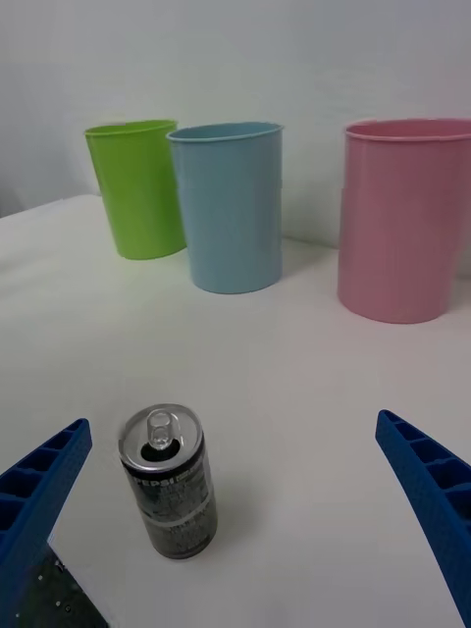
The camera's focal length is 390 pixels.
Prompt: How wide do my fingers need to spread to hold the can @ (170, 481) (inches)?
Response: 2.0 inches

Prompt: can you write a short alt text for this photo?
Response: an opened soda can and three colorful bins sit on a white table, with blue gripper fingers at the edges.

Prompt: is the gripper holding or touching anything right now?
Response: no, the gripper is open and doesn't seem to be holding anything.

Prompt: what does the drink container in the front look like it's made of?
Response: metal, probably aluminum

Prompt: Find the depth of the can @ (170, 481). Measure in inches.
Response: 8.7 inches

